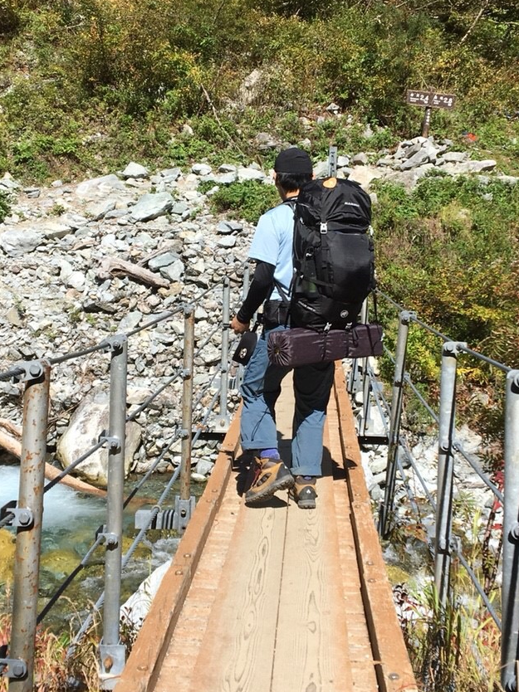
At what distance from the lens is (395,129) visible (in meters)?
13.6

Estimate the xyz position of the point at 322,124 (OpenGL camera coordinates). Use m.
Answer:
(1.15, 4.06, -13.47)

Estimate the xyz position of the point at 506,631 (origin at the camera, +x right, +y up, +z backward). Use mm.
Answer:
(656, -756, -2013)

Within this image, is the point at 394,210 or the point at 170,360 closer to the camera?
the point at 170,360

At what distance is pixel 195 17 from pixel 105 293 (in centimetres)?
760

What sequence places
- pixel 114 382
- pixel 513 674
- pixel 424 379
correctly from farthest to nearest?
pixel 424 379 → pixel 114 382 → pixel 513 674

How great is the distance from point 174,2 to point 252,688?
46.5 ft

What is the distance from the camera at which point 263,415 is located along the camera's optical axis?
4.06 m

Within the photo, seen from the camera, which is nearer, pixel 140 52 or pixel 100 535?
pixel 100 535

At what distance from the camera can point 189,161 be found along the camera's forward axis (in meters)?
12.3

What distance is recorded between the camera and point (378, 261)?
934 centimetres

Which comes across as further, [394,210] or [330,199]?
[394,210]

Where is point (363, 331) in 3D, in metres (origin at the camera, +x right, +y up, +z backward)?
(0.53, 0.08, -3.78)

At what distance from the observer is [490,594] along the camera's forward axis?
13.2ft

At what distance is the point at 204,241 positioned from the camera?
32.2 feet

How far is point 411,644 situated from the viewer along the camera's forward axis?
3452 mm

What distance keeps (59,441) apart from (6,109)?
26.4 ft

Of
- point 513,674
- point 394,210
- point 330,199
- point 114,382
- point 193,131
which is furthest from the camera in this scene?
point 193,131

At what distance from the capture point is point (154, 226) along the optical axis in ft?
33.6

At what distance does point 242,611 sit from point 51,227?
8.31 metres

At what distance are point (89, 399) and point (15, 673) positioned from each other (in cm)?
563

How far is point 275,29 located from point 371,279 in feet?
41.6

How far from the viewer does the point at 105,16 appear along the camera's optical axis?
527 inches
